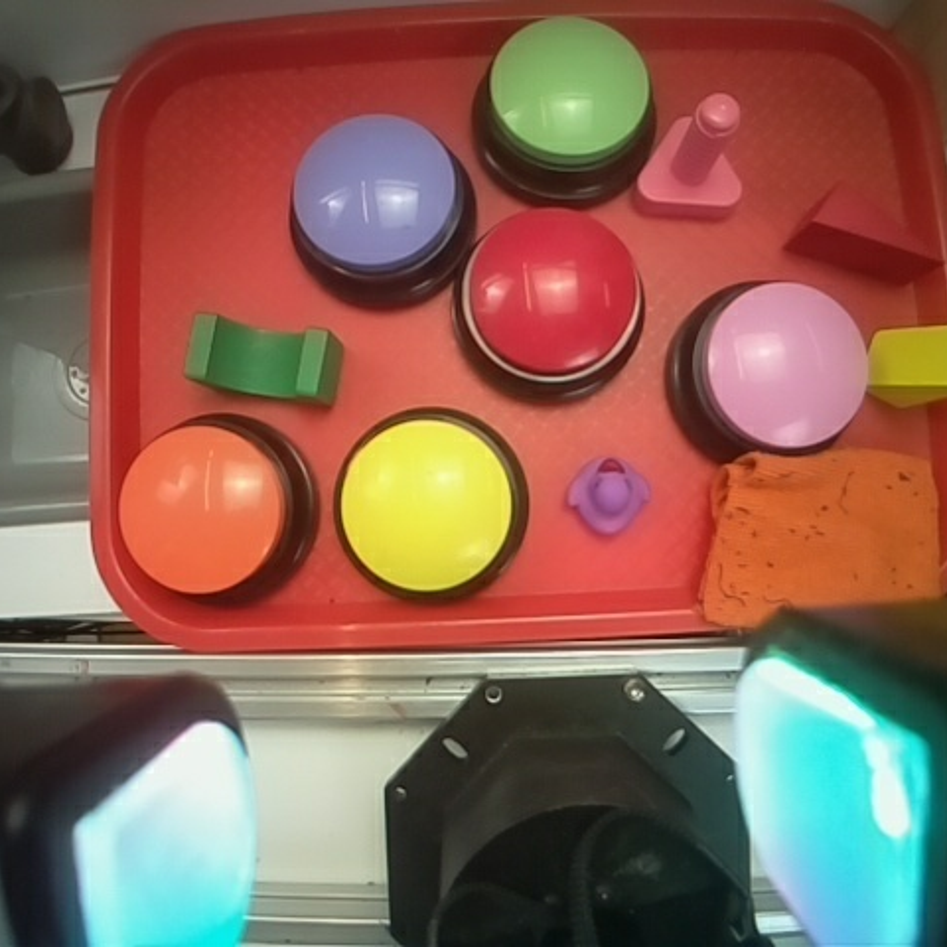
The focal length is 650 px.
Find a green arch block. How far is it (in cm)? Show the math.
Pixel: (263, 358)
Edge pixels: (190, 350), (340, 370)
Apparent size = √((340 - 190)² + (370 - 350)²) = 151 px
True size ≈ 6.3 cm
Depth = focal length · true size / apparent size = 650 · 6.3 / 151 = 27.1 cm
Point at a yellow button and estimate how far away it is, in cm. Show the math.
Pixel: (429, 498)
Edge pixels: (336, 505), (525, 505)
Apparent size = 525 - 336 = 189 px
True size ≈ 7.9 cm
Depth = focal length · true size / apparent size = 650 · 7.9 / 189 = 27.2 cm
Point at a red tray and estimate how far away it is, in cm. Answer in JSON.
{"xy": [156, 235], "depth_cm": 30.3}
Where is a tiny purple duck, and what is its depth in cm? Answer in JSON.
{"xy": [608, 494], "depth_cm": 27.8}
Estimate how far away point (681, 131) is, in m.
0.29
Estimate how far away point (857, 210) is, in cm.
28.3
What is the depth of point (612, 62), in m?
0.28
